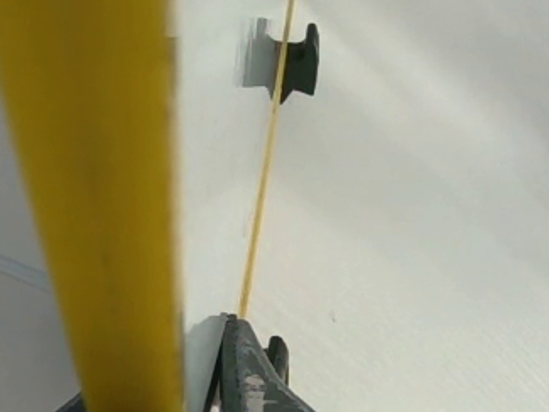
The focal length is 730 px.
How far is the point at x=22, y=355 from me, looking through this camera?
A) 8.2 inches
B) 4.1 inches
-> A
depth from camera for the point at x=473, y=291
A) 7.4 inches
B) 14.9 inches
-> B
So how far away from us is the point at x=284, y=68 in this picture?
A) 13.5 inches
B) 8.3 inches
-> A
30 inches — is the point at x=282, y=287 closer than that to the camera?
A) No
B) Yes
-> B
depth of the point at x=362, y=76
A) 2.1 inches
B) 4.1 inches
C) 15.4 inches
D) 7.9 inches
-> C
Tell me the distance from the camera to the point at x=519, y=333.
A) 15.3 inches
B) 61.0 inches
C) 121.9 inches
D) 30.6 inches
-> A
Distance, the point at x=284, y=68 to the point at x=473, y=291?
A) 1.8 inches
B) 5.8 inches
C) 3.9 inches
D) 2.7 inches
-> B
